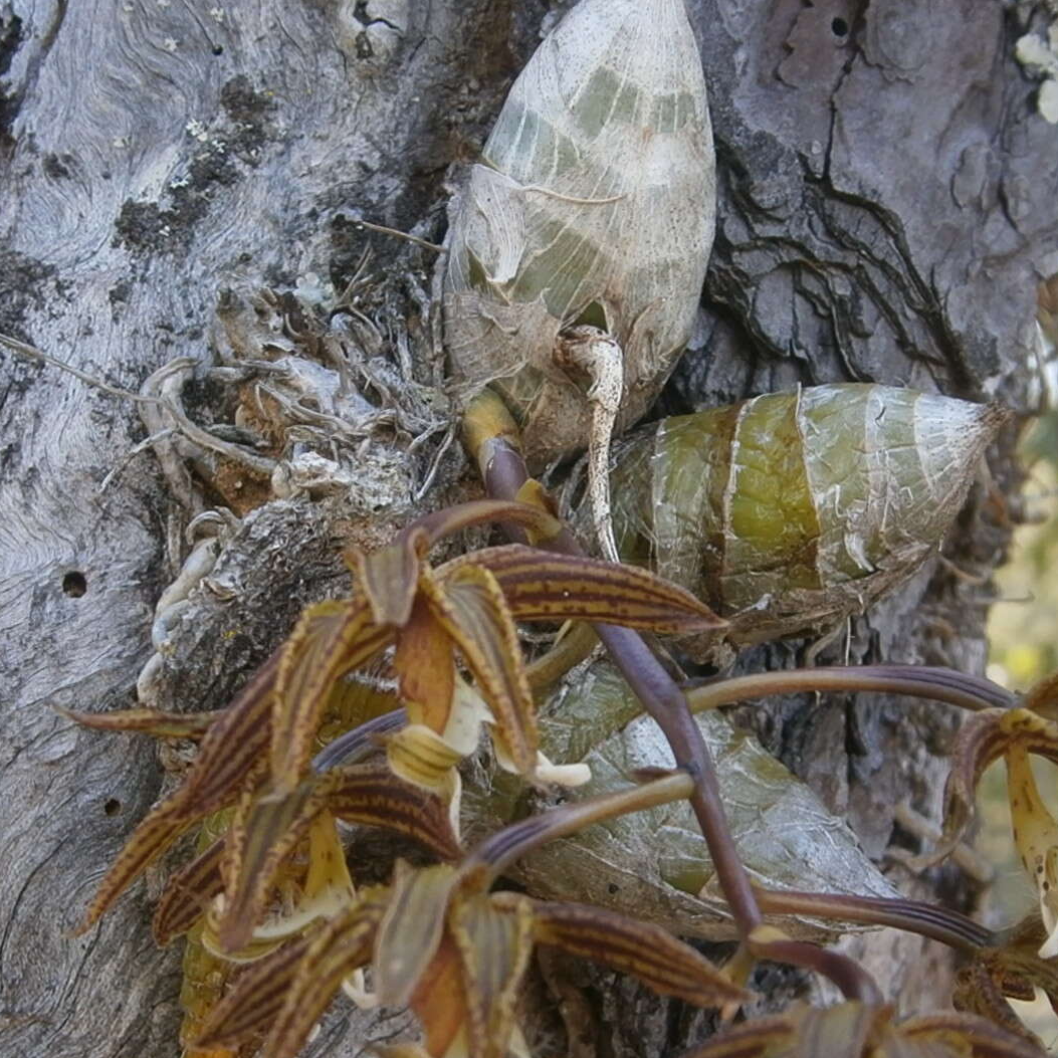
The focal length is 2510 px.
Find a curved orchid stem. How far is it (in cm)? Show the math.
Pixel: (666, 716)
Edges: (473, 404), (864, 1001)
Span in pixels = sqrt((864 - 473)^2 + (1001 - 404)^2) = 714 px
True span: about 7.5 cm
Distance = focal length * true span / span in pixels = 2510 * 7.5 / 714 = 26.4 cm
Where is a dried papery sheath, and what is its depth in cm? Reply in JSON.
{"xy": [588, 206], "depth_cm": 29.6}
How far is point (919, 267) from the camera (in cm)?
33.6
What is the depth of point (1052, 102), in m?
0.352
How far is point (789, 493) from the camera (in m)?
0.295
